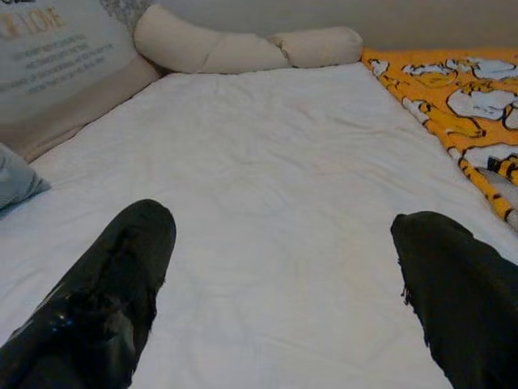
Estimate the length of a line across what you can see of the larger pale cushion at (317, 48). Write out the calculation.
Physical size ≈ 25.6 cm
Opposite edges: (283, 52), (362, 43)
Size in pixels = sqrt((362 - 283)^2 + (52 - 43)^2) = 80 px
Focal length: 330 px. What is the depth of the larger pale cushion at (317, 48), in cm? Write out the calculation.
Distance from the camera = focal length * physical size / size in pixels = 330 * 25.6 / 80 = 105.6 cm
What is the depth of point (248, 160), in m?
0.57
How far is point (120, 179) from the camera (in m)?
0.54
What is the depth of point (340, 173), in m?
0.51
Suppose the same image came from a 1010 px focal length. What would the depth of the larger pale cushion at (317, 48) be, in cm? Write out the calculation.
Distance from the camera = focal length * physical size / size in pixels = 1010 * 25.6 / 80 = 323.2 cm
